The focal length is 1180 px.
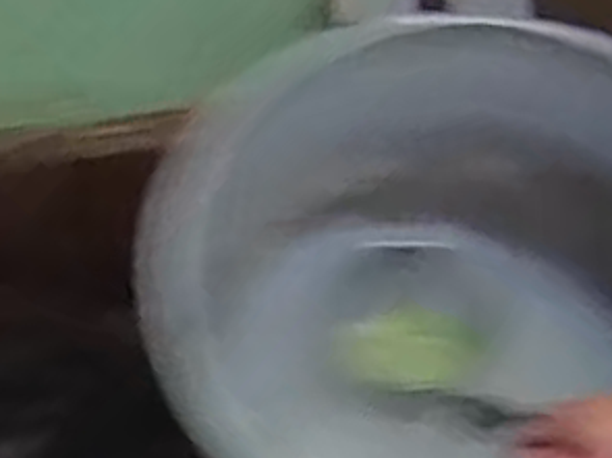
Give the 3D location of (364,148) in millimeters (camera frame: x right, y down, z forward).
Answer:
(48, -66, 979)

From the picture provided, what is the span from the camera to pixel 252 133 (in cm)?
96.4

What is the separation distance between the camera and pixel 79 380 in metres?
1.09

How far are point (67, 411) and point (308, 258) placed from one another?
28.7cm

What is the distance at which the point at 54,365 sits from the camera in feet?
3.59

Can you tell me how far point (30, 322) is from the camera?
3.571 ft

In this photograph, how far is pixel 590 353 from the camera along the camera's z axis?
0.92m

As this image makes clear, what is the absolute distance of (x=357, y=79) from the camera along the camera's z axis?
36.41 inches

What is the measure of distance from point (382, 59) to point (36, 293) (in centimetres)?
40.4

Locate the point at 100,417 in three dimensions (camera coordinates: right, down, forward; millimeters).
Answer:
(-192, 177, 1092)

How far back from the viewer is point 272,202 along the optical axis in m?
1.00

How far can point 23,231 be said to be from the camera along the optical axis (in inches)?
42.35

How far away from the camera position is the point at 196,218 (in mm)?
1015

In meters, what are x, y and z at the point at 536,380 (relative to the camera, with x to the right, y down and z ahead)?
(0.176, 0.117, 0.903)
